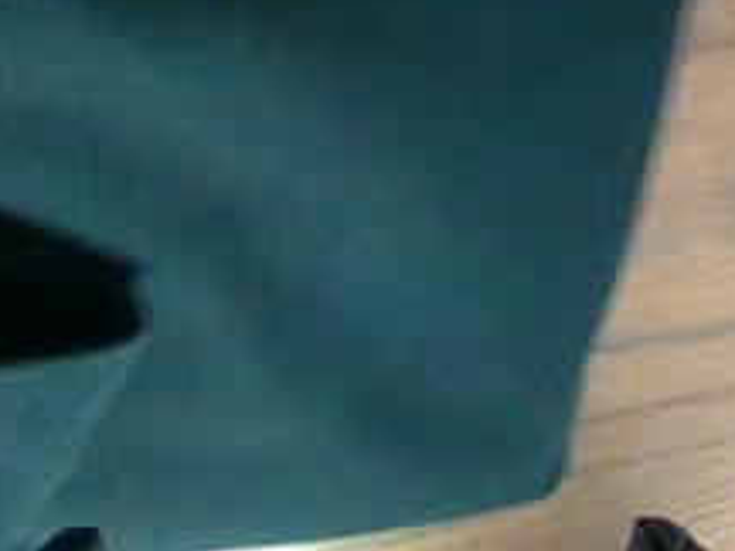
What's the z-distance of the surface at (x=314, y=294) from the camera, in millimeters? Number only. 170
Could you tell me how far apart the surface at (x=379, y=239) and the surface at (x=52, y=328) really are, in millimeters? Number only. 49
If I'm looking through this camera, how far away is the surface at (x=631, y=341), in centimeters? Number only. 23.5
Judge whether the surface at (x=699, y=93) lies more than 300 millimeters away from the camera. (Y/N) N
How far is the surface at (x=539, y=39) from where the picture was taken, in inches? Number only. 5.8
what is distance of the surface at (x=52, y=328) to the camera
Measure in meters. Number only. 0.157
